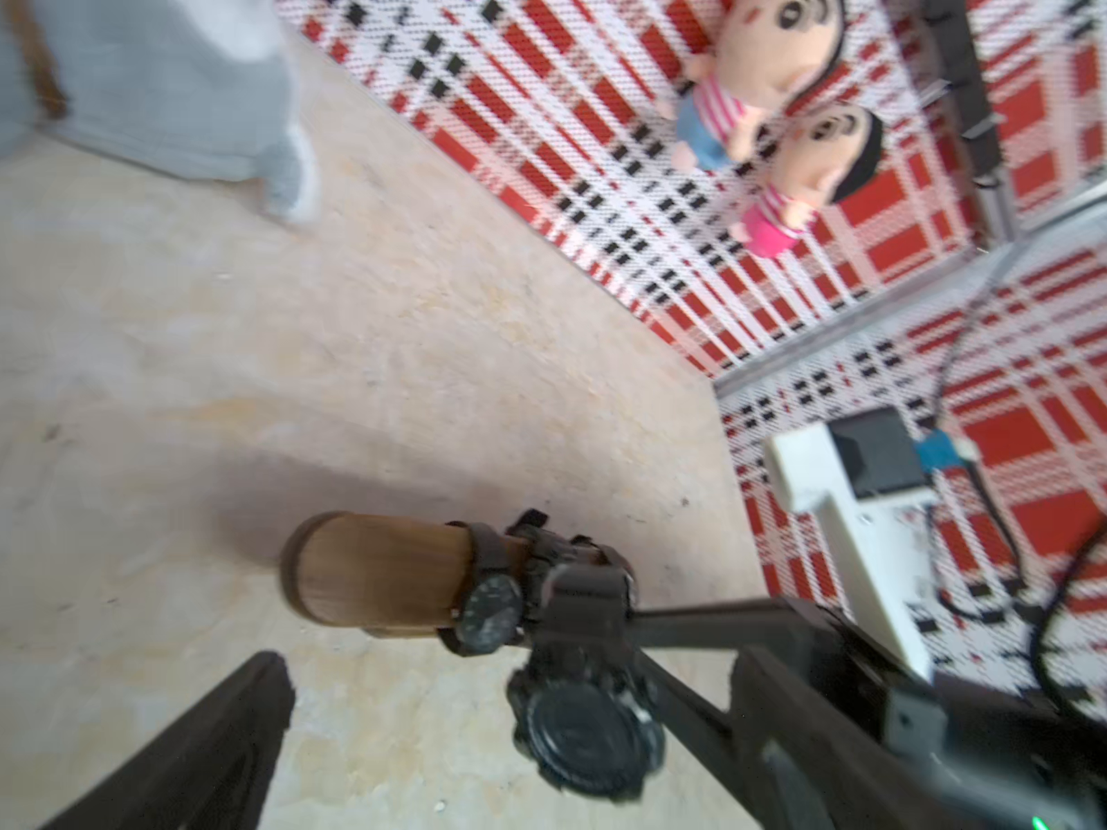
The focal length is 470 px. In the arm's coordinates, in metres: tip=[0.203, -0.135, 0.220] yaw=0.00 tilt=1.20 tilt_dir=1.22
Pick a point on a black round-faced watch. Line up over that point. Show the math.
Black round-faced watch: pixel (488, 618)
Going straight down, the gripper lands at: (217, 719)
Error right in the image ~ 0.098 m
Error up in the image ~ 0.043 m
Image right, in the arm's axes = (cos(yaw), sin(yaw)) = (cos(0.00), sin(0.00)) = (1.000, 0.000)
Image up, in the arm's axes = (-sin(yaw), cos(yaw)) = (0.000, 1.000)
Move = error right * image right + error up * image up = 0.098 * (1.000, 0.000) + 0.043 * (0.000, 1.000) = (0.098, 0.043) m
New position = tip + move = (0.203, -0.135) + (0.098, 0.043) = (0.301, -0.092) m
Length of the move = sqrt(0.098**2 + 0.043**2) = 0.107 m
Lined up already (within 0.02 m)? 0.107 >= 0.02, so no
